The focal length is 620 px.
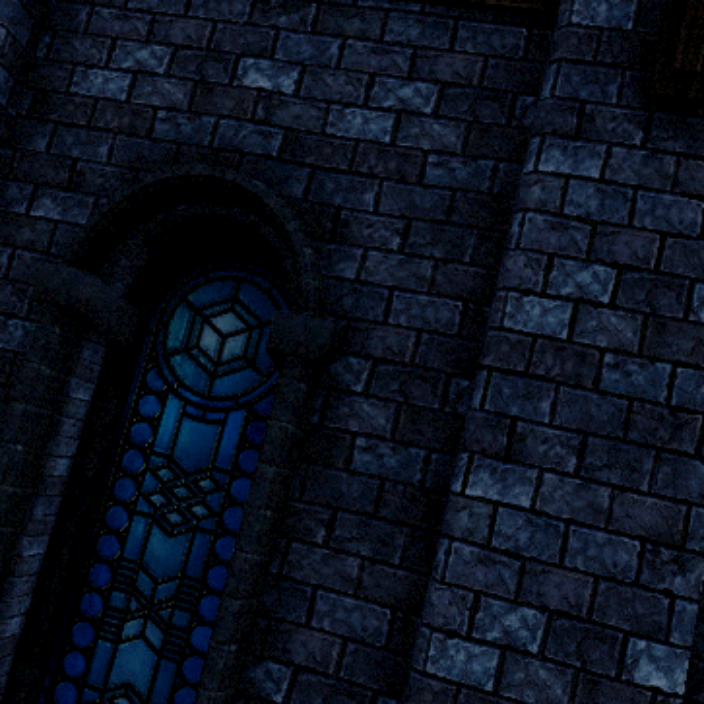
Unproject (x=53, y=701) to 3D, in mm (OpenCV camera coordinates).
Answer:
(-1665, 1951, 3202)

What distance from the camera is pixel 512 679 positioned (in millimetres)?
2384

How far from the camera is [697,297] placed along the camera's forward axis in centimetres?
271

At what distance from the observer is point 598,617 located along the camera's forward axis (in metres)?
2.42

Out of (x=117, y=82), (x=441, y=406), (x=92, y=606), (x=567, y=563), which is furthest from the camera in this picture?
(x=117, y=82)

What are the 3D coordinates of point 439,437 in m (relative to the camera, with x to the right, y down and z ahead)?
(0.41, 0.42, 2.95)

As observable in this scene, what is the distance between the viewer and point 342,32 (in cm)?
356

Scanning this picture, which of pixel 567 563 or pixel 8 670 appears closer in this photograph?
pixel 567 563

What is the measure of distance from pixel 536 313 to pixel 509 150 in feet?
3.25

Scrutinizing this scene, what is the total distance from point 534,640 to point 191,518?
1.93 metres

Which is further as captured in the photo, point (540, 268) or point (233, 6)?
point (233, 6)

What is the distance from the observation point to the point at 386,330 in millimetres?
3106

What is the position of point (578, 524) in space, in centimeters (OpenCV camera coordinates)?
(93, 72, 252)

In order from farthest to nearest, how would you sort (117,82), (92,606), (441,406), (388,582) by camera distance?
1. (117,82)
2. (92,606)
3. (441,406)
4. (388,582)

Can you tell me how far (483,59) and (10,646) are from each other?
3.88 metres

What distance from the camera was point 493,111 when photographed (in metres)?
3.35

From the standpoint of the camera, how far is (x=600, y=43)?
3.06 m

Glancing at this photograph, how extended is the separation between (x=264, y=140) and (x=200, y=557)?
7.55ft

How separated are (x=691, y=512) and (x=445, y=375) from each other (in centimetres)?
118

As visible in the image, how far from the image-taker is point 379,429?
9.78 feet

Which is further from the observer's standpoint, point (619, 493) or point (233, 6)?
point (233, 6)

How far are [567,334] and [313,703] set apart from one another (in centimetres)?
200

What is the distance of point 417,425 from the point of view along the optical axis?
2969mm
